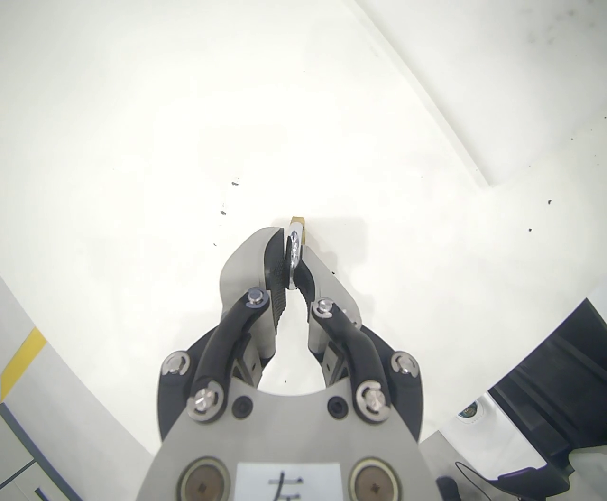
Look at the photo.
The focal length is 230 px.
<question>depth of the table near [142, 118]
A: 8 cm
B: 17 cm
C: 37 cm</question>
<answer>B</answer>
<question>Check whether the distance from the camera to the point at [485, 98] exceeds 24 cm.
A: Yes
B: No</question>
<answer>B</answer>
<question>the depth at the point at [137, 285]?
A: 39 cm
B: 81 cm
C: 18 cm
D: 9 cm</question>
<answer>C</answer>
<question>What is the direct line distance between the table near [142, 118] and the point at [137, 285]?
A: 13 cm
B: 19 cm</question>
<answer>A</answer>
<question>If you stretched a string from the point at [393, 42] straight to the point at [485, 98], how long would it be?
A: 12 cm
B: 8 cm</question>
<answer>B</answer>
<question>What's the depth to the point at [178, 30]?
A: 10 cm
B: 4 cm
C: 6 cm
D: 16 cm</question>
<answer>D</answer>
